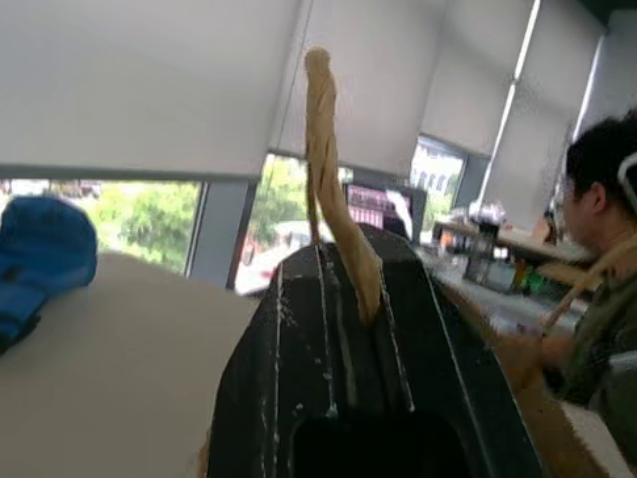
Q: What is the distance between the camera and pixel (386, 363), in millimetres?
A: 62 mm.
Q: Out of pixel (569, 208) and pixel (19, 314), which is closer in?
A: Pixel (19, 314).
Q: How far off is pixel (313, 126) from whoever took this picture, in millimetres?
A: 75 mm.
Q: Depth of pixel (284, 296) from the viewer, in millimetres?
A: 69 mm.
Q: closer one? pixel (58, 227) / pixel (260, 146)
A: Pixel (58, 227).
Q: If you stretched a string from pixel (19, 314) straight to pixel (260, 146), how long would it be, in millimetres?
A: 1022 mm.
